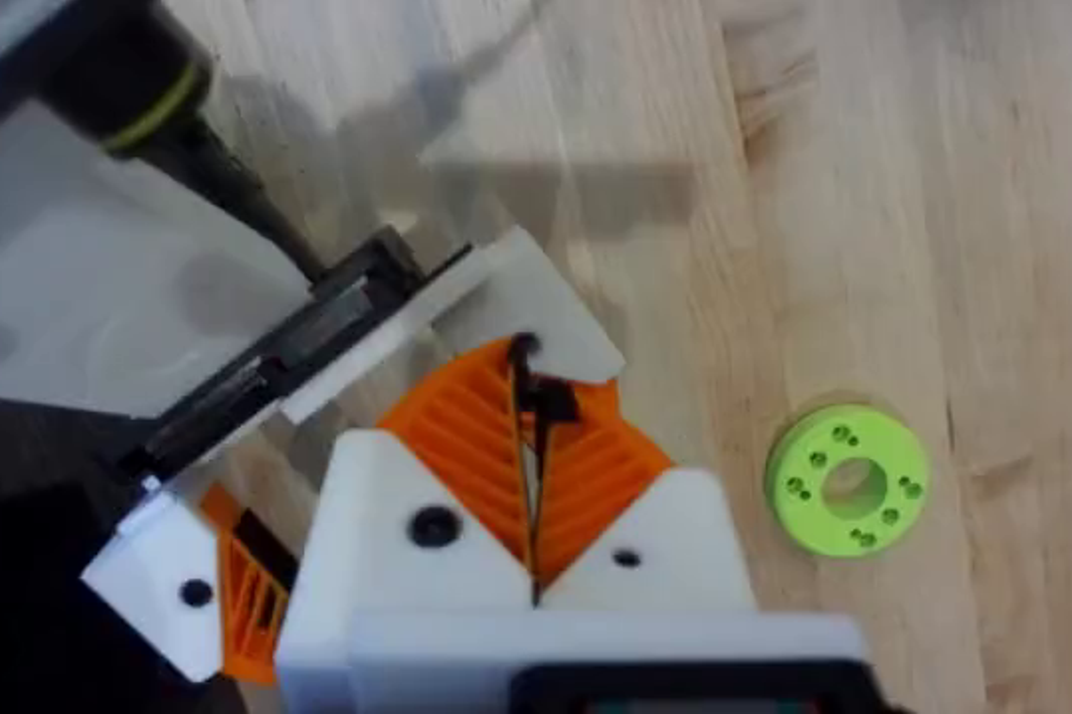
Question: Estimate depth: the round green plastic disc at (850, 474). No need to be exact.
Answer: Around 42 cm.

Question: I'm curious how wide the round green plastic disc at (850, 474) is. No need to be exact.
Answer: Somewhere near 9 cm.

